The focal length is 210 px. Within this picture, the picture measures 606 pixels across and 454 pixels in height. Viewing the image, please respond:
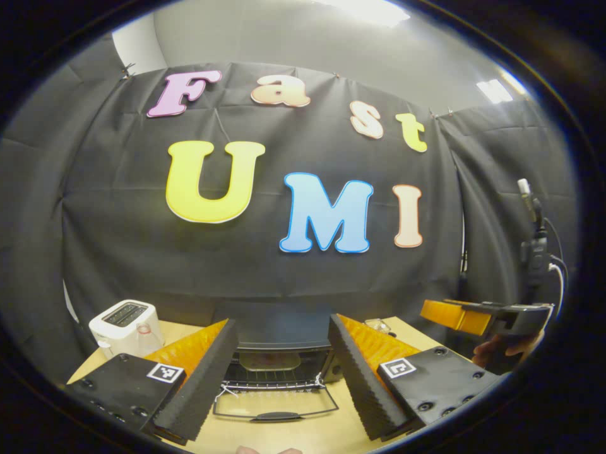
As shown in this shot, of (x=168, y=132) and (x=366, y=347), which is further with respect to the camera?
(x=168, y=132)

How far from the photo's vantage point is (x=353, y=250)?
761 mm

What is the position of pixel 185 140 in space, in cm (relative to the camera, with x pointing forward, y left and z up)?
(60.1, 42.9, 37.9)

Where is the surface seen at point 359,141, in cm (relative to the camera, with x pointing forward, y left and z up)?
(78.0, -25.4, 41.6)

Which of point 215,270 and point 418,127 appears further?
point 418,127

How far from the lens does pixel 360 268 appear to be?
2.528 feet

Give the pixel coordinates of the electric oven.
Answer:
(276, 352)

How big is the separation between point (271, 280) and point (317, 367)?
15.09 inches

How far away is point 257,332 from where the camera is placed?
382 millimetres

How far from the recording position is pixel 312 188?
27.90 inches

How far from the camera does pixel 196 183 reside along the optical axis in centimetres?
60.7

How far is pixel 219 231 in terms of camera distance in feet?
2.066

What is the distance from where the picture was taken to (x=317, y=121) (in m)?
0.730

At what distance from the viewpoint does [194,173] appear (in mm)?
606

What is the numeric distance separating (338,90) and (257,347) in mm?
1151

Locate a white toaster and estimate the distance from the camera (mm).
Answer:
[125,327], 282 mm

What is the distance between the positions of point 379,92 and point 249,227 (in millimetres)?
1081

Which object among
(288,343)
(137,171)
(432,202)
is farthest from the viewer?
(432,202)

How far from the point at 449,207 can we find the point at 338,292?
2.736 ft
